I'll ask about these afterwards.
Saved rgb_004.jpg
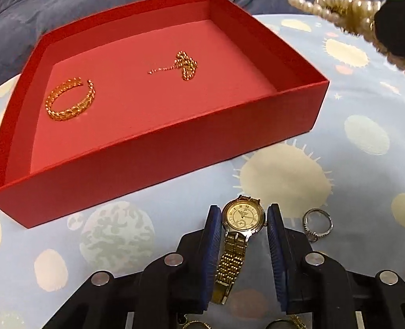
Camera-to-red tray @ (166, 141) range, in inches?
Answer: I'd estimate 5.2 in.
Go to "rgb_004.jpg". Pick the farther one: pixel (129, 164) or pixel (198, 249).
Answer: It's pixel (129, 164).
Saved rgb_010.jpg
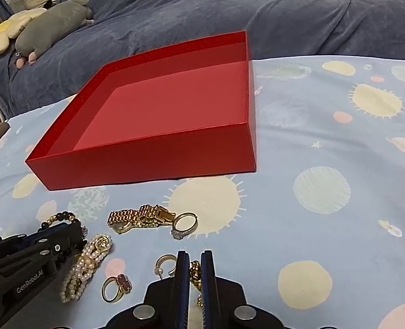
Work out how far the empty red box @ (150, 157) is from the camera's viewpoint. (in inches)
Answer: The camera is 9.1 in from the empty red box @ (150, 157).
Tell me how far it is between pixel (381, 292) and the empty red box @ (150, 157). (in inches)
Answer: Best guess: 8.0 in.
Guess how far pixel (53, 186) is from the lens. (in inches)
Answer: Somewhere near 11.1 in.
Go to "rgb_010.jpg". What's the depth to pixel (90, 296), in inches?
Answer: Around 7.0 in.
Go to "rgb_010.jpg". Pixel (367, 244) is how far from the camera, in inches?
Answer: About 6.1 in from the camera.
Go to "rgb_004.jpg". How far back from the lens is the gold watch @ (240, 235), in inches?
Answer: Approximately 4.7 in.
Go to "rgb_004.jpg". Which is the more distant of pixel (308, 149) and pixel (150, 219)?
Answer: pixel (308, 149)
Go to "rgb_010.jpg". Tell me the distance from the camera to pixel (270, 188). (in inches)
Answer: Estimated at 8.4 in.
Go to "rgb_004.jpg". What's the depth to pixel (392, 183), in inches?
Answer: 5.8 in.
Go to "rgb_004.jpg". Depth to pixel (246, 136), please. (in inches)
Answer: Estimated at 6.1 in.
